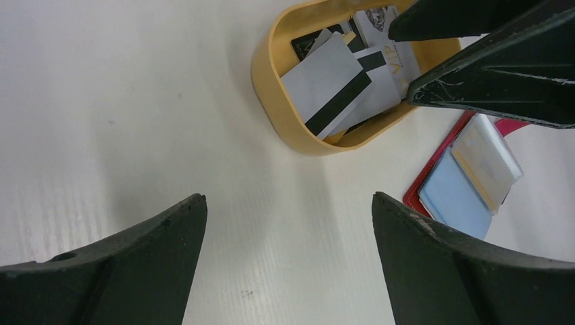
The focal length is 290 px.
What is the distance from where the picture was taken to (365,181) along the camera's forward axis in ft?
0.82

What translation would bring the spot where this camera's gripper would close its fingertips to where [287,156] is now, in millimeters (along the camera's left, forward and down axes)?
(2, 71, -24)

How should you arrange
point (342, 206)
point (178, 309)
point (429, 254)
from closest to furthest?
point (429, 254)
point (178, 309)
point (342, 206)

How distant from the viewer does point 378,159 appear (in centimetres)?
25.9

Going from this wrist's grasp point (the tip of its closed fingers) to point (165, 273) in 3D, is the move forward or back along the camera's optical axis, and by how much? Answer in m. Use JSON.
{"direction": "back", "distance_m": 0.050}

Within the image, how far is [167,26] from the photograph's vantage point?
19.3cm

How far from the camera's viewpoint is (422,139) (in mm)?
286

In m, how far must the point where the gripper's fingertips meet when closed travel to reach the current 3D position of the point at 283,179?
0.07

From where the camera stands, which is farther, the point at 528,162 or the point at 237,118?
the point at 528,162

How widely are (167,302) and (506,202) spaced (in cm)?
37.6

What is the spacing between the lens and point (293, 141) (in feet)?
0.67

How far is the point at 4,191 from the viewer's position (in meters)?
0.15

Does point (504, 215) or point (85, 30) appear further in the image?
point (504, 215)

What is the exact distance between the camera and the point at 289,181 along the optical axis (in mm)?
218

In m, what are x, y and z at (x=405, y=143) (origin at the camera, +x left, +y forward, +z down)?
(-0.106, 0.275, -0.019)

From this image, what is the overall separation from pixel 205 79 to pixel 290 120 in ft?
0.22

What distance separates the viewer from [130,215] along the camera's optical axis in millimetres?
171

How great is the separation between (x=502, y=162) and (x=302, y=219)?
0.820 feet

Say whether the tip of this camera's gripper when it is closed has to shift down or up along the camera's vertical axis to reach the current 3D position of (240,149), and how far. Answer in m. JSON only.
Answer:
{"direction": "up", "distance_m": 0.028}

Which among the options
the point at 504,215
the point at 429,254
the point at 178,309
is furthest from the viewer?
the point at 504,215

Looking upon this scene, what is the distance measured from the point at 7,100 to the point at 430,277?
8.37 inches

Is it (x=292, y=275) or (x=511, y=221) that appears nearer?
(x=292, y=275)

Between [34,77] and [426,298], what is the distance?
0.702 ft

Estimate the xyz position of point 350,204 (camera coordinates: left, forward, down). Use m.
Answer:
(-0.048, 0.240, 0.033)

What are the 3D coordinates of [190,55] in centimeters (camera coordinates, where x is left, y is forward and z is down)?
(6.9, 19.7, -7.3)

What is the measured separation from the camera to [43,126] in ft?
0.52

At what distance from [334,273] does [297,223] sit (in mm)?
51
